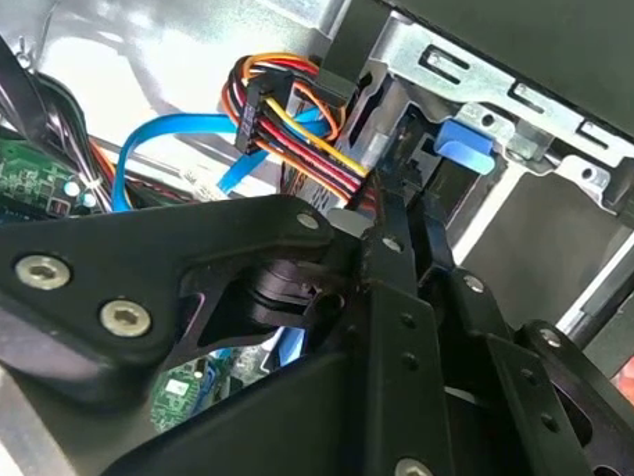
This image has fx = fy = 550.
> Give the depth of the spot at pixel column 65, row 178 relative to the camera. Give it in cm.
30.5 centimeters
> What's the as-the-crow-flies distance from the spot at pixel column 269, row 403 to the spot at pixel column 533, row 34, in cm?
9.9 centimeters
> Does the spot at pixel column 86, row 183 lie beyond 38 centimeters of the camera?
no
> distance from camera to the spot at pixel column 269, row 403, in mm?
77 millimeters
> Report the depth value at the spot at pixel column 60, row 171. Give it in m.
0.303 meters
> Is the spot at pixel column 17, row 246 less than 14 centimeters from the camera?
yes
